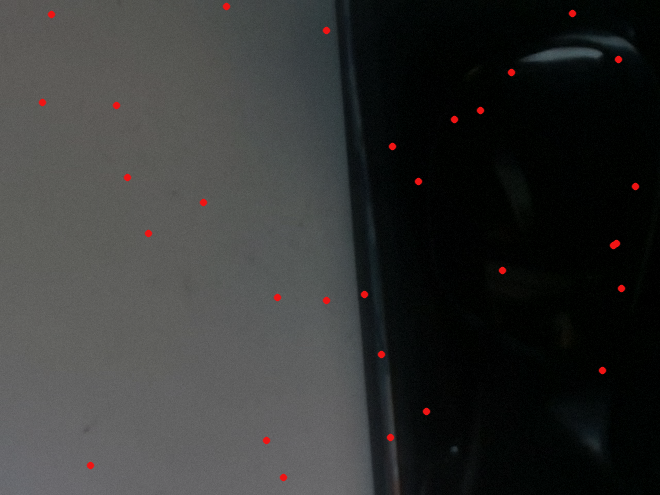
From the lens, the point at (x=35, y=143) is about 14.0 cm away.
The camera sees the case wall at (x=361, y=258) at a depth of 14.2 cm.
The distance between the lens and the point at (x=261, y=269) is 15.0 cm.
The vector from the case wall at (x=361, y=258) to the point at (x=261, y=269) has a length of 2.5 cm.
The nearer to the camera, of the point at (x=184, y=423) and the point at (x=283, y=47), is the point at (x=283, y=47).
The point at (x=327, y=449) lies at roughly 16.3 cm from the camera.
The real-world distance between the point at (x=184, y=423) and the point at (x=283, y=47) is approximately 9.6 cm.
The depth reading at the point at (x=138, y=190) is 14.4 cm.
